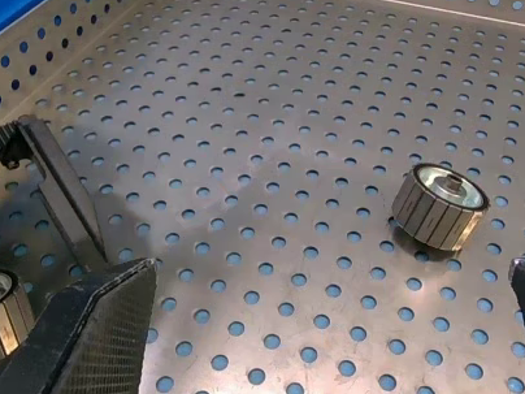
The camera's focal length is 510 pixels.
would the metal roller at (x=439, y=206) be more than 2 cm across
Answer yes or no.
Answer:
Yes
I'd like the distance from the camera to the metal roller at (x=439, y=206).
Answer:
21.3 cm
